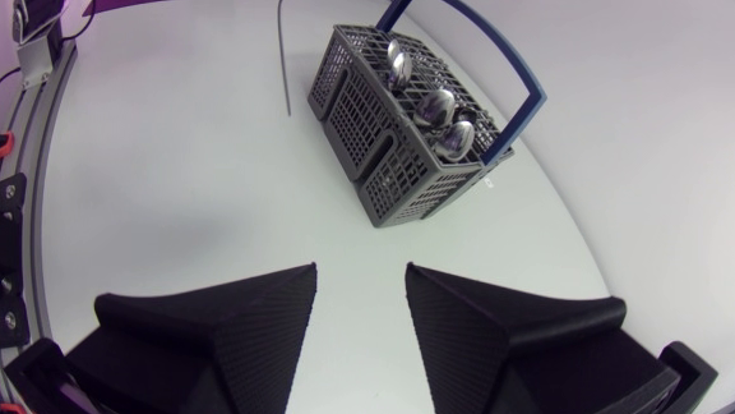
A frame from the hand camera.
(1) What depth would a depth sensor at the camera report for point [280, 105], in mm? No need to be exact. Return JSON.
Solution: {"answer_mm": 351}
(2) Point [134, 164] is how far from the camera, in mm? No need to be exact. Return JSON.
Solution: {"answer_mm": 226}
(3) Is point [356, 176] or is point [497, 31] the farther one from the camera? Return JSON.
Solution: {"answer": "point [356, 176]"}
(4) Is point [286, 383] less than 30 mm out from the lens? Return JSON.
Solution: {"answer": false}
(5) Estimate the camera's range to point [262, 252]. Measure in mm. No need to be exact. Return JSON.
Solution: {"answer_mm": 250}
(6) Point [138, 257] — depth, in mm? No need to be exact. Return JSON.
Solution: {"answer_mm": 193}
